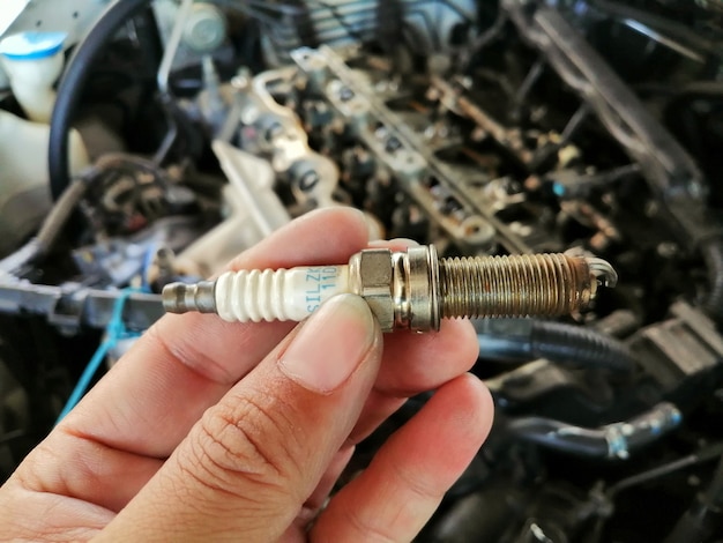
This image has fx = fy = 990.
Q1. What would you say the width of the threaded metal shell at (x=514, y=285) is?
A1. 1.0 centimeters

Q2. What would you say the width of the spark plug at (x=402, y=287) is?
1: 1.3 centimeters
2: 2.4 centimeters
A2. 1: 1.3 centimeters

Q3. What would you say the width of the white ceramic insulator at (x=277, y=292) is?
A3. 0.9 centimeters

